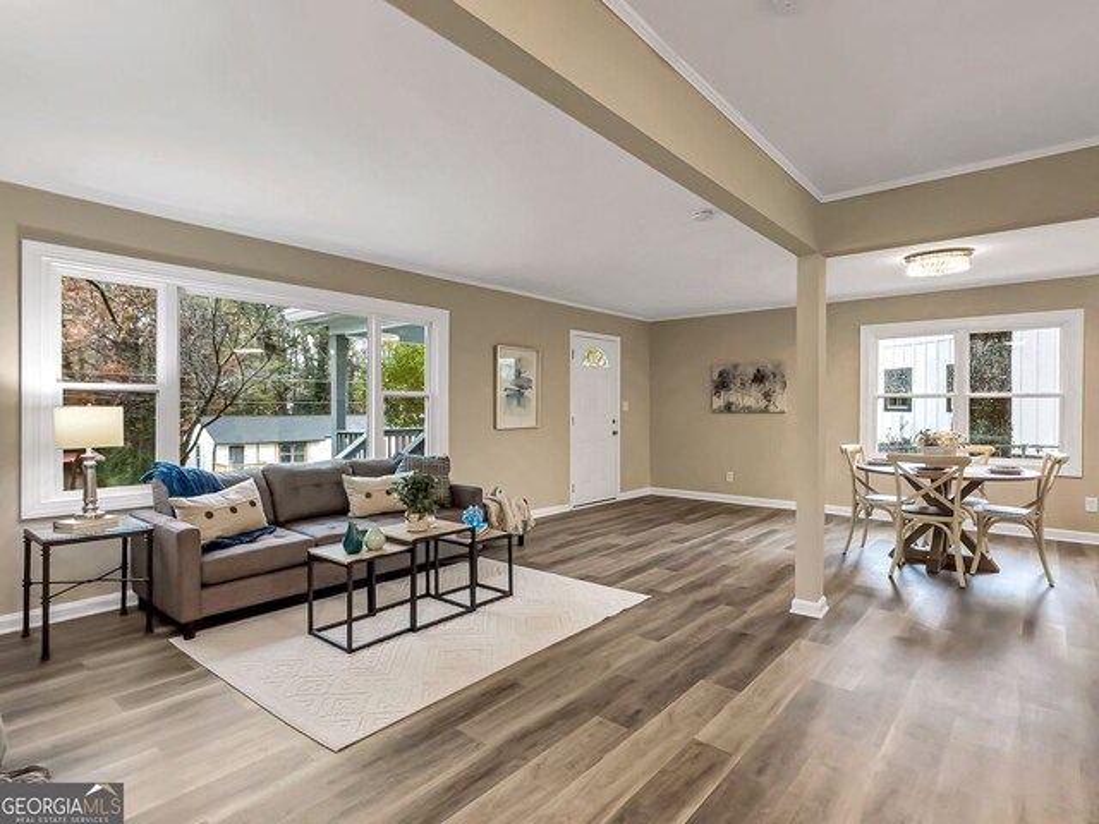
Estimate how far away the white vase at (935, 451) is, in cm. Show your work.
Edges: (918, 449), (956, 450)
Physical size ≈ 31.9 cm
Apparent size = √((956 - 918)² + (450 - 449)²) = 38 px
Focal length ≈ 590 px
Depth = focal length · physical size / apparent size = 590 · 31.9 / 38 = 495.3 cm
